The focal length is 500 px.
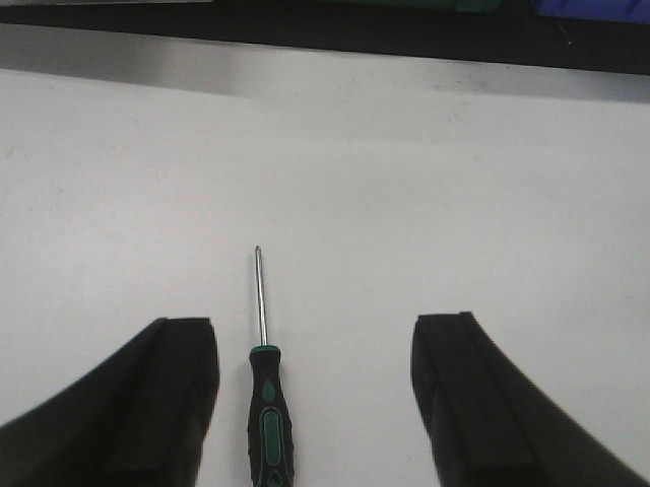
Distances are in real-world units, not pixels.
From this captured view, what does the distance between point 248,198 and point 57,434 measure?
1.443 feet

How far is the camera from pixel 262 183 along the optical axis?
1.698 ft

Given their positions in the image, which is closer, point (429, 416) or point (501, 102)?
point (429, 416)

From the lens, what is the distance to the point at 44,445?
66mm

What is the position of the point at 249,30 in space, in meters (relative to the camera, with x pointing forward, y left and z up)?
(0.636, 0.081, 0.240)

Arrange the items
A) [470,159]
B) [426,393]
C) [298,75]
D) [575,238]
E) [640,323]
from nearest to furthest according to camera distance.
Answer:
1. [426,393]
2. [640,323]
3. [575,238]
4. [470,159]
5. [298,75]

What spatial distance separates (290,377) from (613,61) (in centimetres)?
63.5

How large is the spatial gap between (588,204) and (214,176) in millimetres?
410

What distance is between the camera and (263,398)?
0.367 metres

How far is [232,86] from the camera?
1.943 feet

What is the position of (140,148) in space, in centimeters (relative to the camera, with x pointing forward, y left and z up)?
(52.1, 17.9, 7.5)

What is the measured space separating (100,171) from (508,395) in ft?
1.598

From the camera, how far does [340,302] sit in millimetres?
452

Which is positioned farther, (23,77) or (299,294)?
(23,77)

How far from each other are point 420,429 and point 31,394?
0.297 metres

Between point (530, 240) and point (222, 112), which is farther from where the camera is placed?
point (222, 112)

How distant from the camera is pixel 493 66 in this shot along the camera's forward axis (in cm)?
68.0

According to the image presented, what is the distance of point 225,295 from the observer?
44.1cm

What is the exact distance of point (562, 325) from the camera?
0.470 m

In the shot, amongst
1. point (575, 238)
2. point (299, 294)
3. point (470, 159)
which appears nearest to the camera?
point (299, 294)

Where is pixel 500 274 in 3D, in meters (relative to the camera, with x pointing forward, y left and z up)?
(0.493, -0.183, -0.053)

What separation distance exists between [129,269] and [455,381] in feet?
1.322

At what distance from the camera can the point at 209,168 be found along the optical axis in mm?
519
